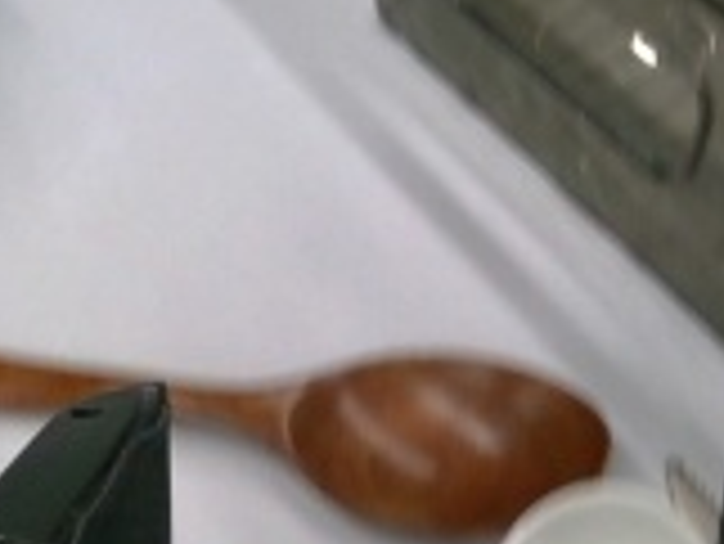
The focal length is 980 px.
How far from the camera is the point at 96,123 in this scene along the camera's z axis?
0.271m

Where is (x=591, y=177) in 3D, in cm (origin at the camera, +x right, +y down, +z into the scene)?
(5.3, -2.1, 23.0)

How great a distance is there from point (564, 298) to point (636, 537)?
6.8 cm

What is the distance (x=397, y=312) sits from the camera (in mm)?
227

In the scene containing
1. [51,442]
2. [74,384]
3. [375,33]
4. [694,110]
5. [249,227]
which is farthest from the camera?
[375,33]

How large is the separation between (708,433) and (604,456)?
3.2cm

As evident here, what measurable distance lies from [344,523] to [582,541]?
0.164ft

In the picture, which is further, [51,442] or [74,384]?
[74,384]

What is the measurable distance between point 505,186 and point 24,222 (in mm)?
122

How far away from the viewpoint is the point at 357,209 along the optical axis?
246mm

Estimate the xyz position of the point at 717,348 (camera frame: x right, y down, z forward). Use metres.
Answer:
(0.078, 0.017, 0.216)

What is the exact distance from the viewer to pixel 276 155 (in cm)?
25.9

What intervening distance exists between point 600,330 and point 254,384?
0.079 metres

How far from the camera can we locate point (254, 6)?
293 millimetres

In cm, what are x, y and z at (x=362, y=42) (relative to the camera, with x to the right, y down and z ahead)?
(0.0, -6.3, 28.1)

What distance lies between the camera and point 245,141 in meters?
0.263

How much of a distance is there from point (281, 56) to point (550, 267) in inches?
4.00

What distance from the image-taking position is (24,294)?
0.239 metres

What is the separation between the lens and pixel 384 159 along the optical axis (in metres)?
0.255

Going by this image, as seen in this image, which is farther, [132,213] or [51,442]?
[132,213]

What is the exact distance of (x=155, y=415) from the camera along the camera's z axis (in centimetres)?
9.2

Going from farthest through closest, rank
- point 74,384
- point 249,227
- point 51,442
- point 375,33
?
point 375,33, point 249,227, point 74,384, point 51,442
